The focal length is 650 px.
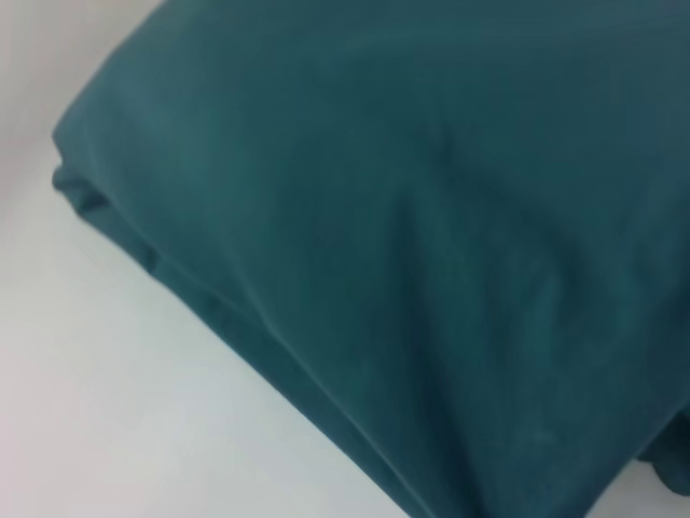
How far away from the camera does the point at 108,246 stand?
0.304 meters

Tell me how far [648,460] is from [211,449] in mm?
153

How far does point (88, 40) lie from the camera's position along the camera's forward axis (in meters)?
0.359

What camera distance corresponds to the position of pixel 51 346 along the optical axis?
297 mm

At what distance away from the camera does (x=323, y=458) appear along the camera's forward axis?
0.774 feet

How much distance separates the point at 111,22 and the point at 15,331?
0.173 m

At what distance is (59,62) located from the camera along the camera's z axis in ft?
1.185

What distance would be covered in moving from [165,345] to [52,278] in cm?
7.6

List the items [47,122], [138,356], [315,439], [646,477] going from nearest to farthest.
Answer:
[646,477] → [315,439] → [138,356] → [47,122]

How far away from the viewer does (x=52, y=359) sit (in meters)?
0.295

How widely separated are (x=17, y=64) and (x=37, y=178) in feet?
0.285

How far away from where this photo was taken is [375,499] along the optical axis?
0.225m

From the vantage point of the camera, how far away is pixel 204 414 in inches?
10.20

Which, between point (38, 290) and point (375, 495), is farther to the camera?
point (38, 290)

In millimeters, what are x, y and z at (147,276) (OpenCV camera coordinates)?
(-91, 7, 292)

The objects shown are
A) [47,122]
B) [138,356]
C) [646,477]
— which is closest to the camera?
[646,477]

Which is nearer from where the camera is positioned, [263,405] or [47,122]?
[263,405]

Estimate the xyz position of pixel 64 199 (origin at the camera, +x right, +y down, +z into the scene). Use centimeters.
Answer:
(-13.9, -3.0, 32.0)

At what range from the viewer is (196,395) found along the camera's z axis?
26.3 centimetres

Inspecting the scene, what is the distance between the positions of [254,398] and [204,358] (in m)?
0.030

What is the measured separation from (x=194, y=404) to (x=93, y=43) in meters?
0.213

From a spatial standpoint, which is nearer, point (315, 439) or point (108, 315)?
point (315, 439)

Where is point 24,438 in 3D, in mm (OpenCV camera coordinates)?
(-142, 77, 286)
